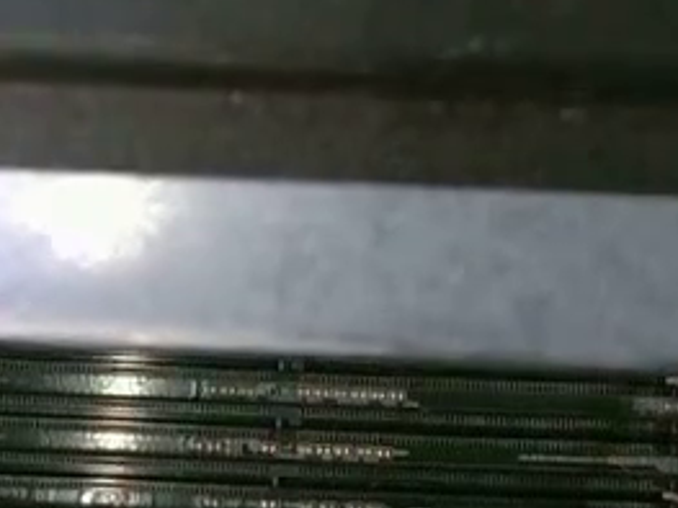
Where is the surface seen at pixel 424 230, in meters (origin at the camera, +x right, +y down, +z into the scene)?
(0.003, -0.001, 0.039)

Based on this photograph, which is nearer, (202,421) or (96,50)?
(96,50)

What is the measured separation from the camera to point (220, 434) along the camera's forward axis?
186 mm

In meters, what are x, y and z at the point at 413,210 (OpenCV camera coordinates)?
(0.003, -0.002, 0.039)

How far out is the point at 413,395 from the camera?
0.605 feet

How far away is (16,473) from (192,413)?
0.033 metres

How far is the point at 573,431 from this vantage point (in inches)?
7.16

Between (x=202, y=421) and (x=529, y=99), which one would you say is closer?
(x=529, y=99)

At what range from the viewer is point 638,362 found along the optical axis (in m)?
0.038

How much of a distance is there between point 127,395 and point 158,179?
0.504 feet

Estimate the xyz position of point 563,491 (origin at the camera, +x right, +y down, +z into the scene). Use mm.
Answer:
(40, 42, 181)

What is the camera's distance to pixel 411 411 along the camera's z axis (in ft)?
0.604

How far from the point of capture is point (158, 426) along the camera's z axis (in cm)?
18.6

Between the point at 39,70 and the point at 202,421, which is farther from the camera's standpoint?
the point at 202,421

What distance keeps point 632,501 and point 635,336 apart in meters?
0.153

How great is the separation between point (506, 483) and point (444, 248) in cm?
15.1

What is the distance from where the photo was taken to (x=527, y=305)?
0.126 feet

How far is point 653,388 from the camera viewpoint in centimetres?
18.1

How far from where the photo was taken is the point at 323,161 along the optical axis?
3.9 centimetres
